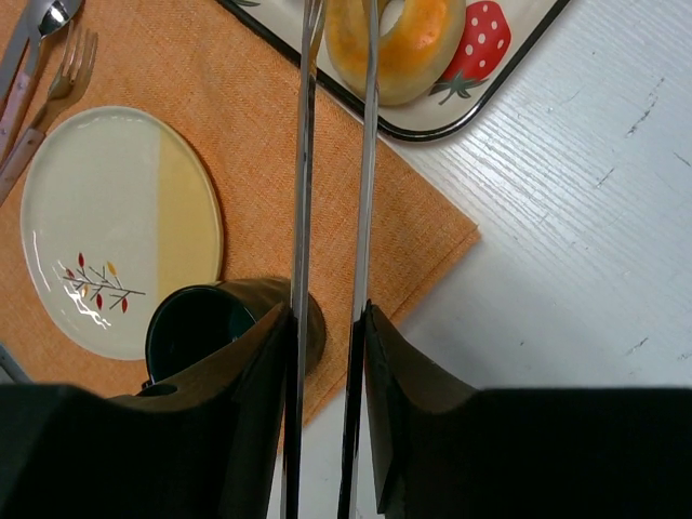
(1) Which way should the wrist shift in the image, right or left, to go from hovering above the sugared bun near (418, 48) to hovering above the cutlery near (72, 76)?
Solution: left
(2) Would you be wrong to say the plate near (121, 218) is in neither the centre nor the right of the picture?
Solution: no
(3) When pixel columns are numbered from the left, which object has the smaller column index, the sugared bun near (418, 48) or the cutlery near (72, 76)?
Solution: the cutlery
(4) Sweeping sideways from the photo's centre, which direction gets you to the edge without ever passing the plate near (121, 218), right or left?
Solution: right
